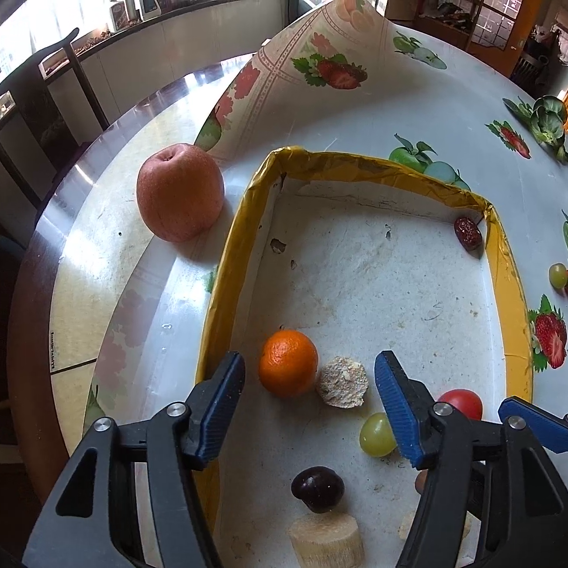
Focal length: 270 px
Suppose the robot spins its wrist half a turn around the camera's viewing axis. Would the red date then appear left or right of the green grape at (377, 435)?

left

In the camera view, does sliding the green grape at (377, 435) toward the orange mandarin at (289, 369) mean moving it right or left?

left

If the lens is focused on the red date, should I tell the photographer to turn the focus farther or nearer to sharpen the green grape at (377, 435)?

nearer

From the viewpoint of someone looking back toward the camera, is the red date left of the orange mandarin at (289, 369)?

yes

With a dark bar growing down from the image's top, would the red date stay uncovered longer than the green grape at (377, 435)?

no

